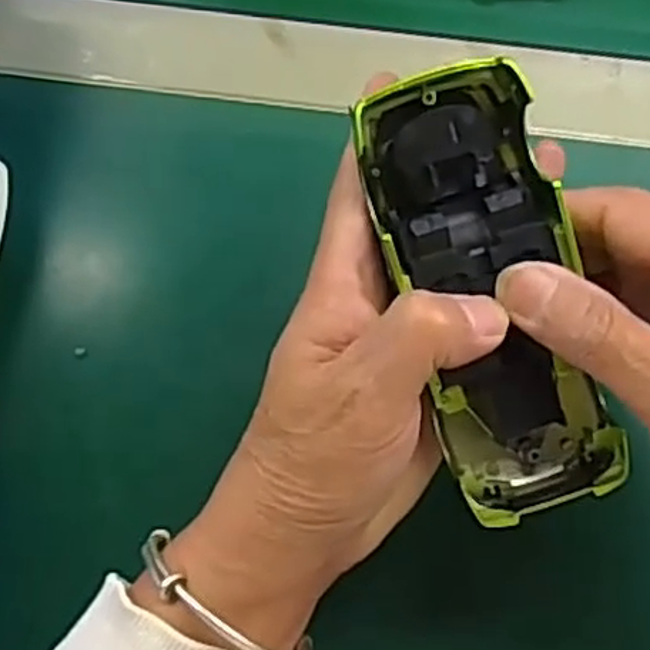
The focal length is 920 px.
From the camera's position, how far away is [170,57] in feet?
1.274

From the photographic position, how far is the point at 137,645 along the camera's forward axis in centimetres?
26.5

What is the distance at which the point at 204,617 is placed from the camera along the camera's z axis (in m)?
0.266

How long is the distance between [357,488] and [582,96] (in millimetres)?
211

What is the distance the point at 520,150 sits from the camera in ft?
0.899

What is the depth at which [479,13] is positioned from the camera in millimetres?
413

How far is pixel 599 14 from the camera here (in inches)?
16.23

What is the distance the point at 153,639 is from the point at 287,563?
0.141 feet

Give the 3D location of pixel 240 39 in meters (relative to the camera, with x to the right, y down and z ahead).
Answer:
(-0.036, -0.123, 0.391)

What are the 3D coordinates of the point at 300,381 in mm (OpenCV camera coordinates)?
(-7, 16, 258)

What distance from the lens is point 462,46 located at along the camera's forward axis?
0.390 metres

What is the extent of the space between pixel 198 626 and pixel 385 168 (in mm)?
144

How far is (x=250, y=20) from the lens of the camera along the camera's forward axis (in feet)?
1.289

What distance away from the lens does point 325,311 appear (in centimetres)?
26.3

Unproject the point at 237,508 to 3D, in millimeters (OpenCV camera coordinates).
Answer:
(-26, 53, 271)
